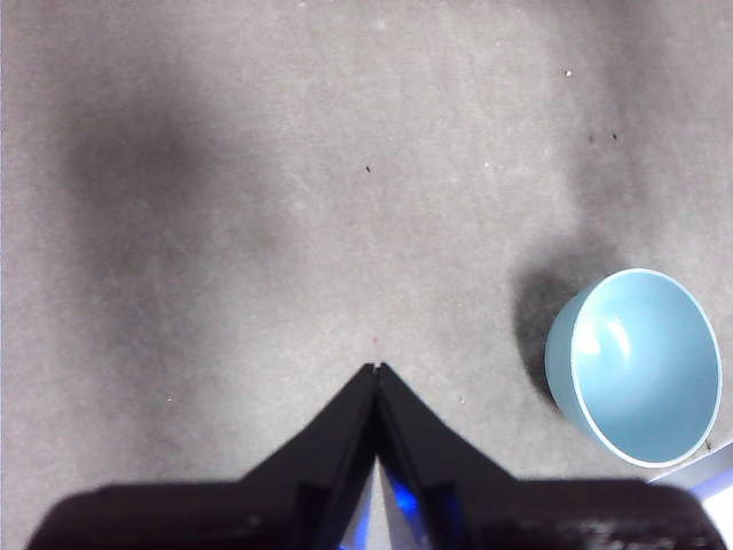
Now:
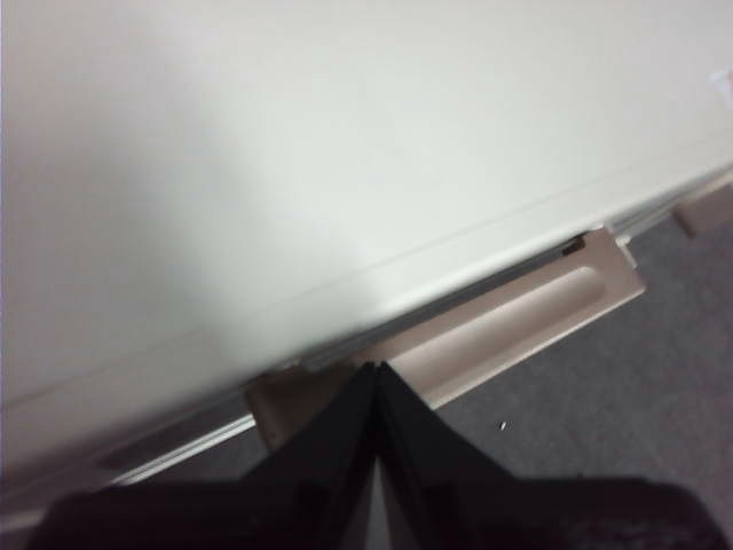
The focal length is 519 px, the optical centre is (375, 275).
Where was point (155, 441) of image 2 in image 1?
out of view
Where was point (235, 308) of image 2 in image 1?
out of view
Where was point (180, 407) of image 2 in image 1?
out of view
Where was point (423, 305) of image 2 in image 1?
out of view
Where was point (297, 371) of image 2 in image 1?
out of view
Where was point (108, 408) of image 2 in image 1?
out of view
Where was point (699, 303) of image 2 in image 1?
out of view
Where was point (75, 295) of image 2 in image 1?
out of view
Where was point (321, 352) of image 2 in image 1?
out of view
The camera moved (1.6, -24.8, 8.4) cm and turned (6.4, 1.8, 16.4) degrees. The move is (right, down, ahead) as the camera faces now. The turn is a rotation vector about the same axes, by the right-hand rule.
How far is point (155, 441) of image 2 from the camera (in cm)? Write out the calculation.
Match in image 1: out of view, so can't triangulate
Estimated depth ≈ 14.3 cm
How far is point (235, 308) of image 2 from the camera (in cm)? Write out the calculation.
Match in image 1: out of view, so can't triangulate
Estimated depth ≈ 11.9 cm
